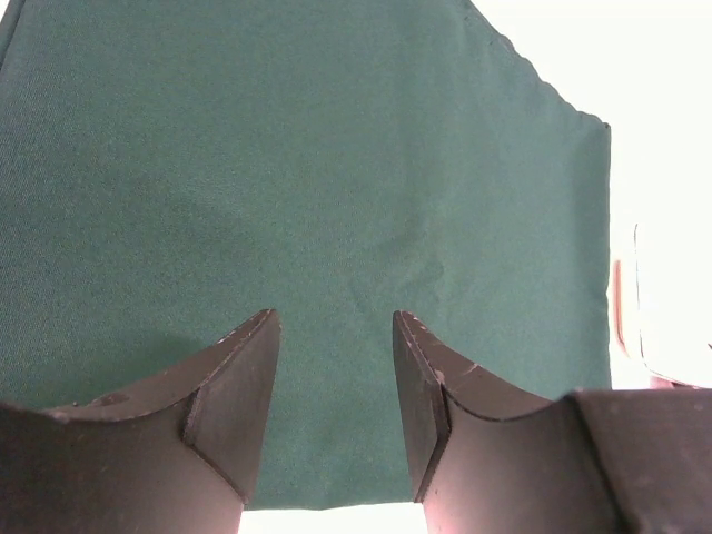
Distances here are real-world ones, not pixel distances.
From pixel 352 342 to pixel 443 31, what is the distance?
238mm

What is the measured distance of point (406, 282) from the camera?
26.0 cm

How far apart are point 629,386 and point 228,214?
427 millimetres

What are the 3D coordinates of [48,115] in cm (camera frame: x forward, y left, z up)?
(16.0, 11.6, 5.9)

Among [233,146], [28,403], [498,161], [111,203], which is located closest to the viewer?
[28,403]

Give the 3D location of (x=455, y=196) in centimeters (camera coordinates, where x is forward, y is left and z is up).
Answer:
(29.9, -6.6, 5.3)

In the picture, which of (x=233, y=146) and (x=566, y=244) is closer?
(x=233, y=146)

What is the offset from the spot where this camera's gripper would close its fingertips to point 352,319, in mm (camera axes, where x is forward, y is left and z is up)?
(83, -2, -9)

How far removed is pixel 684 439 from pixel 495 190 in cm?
31.6

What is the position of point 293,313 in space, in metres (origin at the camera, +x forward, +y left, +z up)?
(0.212, 0.032, -0.019)

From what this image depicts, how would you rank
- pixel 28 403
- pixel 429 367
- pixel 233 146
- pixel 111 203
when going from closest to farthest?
pixel 429 367 < pixel 28 403 < pixel 111 203 < pixel 233 146

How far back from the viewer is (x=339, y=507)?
0.214m

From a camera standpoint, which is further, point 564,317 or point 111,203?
point 564,317

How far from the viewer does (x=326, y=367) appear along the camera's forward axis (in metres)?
0.219

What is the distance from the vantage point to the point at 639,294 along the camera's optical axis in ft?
1.564

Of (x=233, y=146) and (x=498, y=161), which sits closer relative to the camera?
(x=233, y=146)

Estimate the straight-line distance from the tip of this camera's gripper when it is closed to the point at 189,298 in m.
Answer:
0.074

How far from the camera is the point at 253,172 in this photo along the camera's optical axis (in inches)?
8.20

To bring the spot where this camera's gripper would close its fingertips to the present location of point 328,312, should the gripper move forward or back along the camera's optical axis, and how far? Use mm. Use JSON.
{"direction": "forward", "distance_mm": 75}

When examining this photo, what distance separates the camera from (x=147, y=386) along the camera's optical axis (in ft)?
0.276

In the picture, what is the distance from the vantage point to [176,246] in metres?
0.182

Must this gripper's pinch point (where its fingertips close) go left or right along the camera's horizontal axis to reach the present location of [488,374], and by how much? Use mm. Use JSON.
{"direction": "right", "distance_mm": 33}

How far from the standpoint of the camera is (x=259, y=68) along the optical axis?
217 mm

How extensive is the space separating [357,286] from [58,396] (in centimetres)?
14.0

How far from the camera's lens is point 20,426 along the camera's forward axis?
0.039m

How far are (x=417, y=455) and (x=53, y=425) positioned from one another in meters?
0.077

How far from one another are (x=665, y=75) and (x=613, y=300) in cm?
43.4
